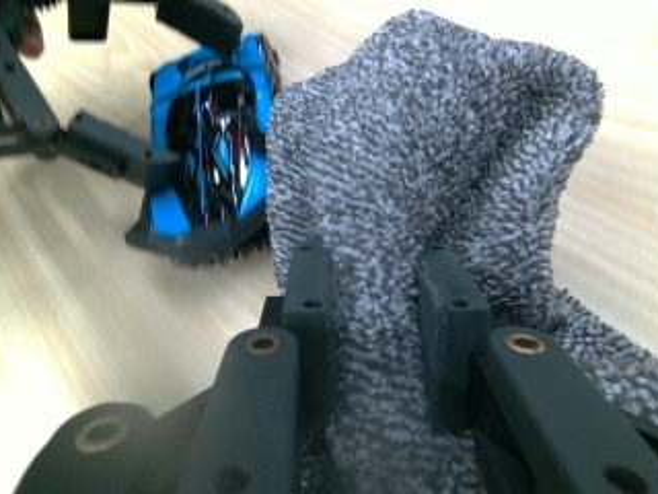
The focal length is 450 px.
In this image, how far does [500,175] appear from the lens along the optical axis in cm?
8.8

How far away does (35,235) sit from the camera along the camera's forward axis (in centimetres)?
23.6

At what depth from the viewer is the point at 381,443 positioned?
0.07m

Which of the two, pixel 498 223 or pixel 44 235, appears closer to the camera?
pixel 498 223

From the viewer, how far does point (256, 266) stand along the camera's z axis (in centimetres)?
19.5

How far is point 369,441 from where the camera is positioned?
74 mm

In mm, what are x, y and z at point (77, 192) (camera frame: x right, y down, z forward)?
(-138, -30, 244)

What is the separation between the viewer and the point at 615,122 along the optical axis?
186 millimetres

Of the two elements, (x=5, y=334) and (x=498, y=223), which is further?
(x=5, y=334)

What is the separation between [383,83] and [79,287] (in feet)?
0.61

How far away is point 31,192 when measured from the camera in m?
0.25

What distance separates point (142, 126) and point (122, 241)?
78 millimetres

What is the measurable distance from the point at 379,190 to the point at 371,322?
0.03 meters

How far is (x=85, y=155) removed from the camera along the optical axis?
171 mm

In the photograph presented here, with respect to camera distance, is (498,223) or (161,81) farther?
(161,81)

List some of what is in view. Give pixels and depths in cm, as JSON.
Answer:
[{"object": "car", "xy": [208, 132], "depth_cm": 19.4}, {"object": "grey knitted cloth", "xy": [441, 132], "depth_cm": 8.5}]

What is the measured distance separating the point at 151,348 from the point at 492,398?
159 millimetres

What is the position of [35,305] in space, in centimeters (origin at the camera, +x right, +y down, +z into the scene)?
(-14.0, 2.8, 21.3)
